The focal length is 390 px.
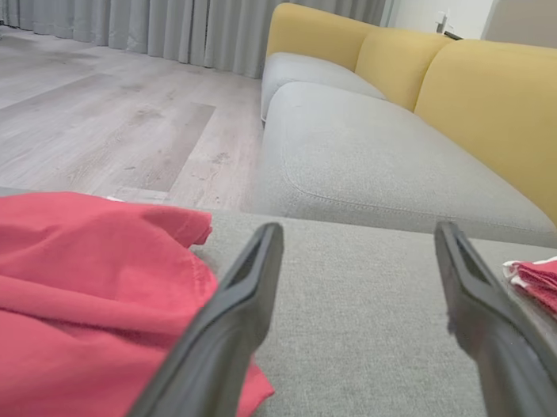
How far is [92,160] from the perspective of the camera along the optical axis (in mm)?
1371

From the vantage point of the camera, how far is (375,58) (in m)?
2.20

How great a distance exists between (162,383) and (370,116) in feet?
3.57

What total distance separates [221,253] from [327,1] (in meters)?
3.48

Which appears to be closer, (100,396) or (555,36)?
(100,396)

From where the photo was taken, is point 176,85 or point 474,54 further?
point 176,85

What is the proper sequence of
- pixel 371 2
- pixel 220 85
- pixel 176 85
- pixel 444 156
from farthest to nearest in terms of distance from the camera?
pixel 371 2 → pixel 220 85 → pixel 176 85 → pixel 444 156

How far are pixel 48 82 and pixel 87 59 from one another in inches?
30.95

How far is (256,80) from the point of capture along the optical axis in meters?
3.29

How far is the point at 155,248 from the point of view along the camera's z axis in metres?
0.25

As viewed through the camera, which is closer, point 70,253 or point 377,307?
point 70,253

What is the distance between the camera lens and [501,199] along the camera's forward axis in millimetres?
677

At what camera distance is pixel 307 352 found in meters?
0.24

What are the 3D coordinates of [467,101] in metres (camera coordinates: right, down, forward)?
(0.611, -0.350, 1.168)

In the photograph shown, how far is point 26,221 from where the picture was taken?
24.2 centimetres

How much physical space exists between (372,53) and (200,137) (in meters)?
1.22

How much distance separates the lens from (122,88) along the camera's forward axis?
7.450 feet

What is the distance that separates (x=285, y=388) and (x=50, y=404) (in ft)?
0.35

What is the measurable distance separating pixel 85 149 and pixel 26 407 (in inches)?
55.01

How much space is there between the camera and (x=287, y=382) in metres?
0.22

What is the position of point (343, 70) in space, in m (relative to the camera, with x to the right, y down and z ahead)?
(0.383, -0.821, 2.255)

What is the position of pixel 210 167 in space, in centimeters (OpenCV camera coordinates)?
(-23.7, -14.9, 147.7)

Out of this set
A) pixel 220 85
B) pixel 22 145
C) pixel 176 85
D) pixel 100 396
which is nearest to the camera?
pixel 100 396
